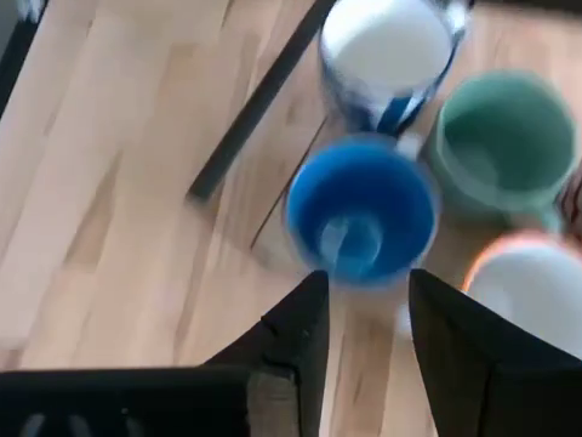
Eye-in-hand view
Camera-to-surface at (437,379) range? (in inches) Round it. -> 3
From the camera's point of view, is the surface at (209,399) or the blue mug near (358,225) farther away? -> blue mug near (358,225)
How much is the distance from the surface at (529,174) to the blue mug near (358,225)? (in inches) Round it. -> 5
